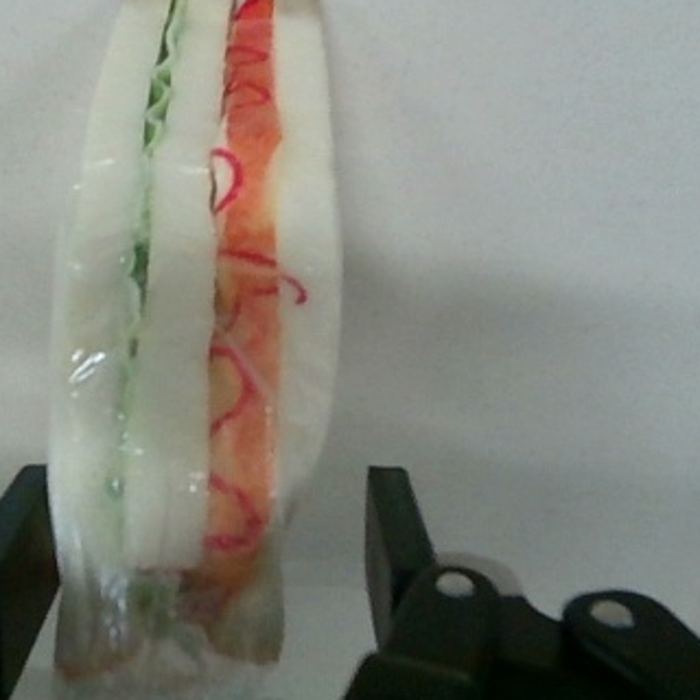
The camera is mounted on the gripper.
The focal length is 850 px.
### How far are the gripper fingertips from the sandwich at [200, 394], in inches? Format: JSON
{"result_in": 1.5}

